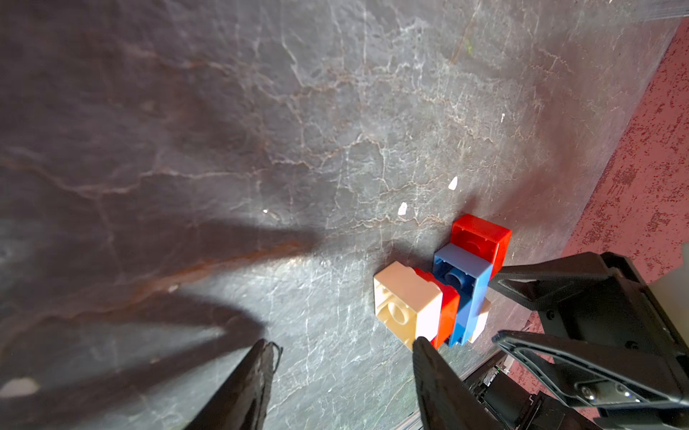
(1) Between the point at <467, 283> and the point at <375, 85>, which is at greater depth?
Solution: The point at <467, 283>.
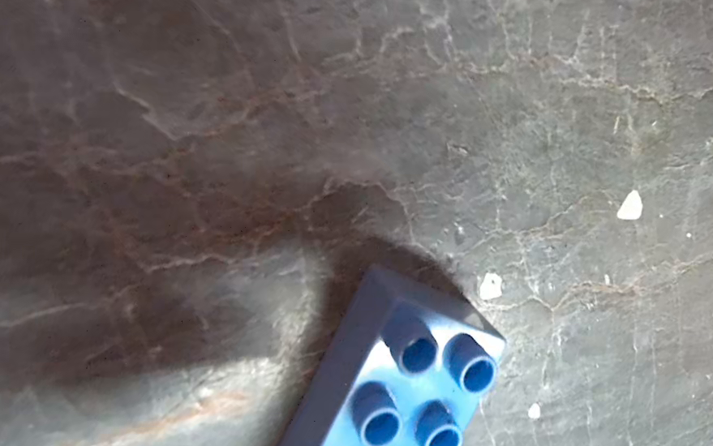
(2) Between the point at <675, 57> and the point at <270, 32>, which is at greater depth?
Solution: The point at <675, 57>.
